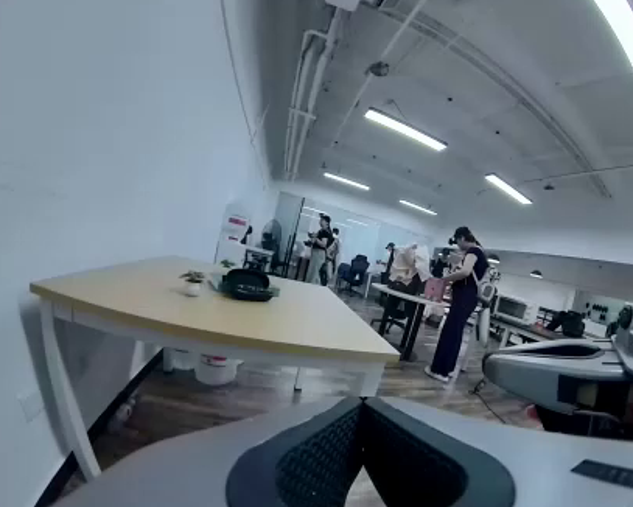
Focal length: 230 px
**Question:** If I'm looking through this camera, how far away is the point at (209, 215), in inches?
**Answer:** Its depth is about 87.0 in.

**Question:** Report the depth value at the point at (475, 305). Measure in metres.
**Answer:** Roughly 1.929 m.

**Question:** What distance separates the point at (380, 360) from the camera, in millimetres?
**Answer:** Approximately 572 mm.

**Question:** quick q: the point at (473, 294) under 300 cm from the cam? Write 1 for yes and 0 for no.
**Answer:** 1

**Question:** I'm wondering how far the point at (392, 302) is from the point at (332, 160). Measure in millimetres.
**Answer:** They're about 4064 mm apart.

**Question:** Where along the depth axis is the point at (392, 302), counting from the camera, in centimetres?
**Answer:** That's 307.1 cm.

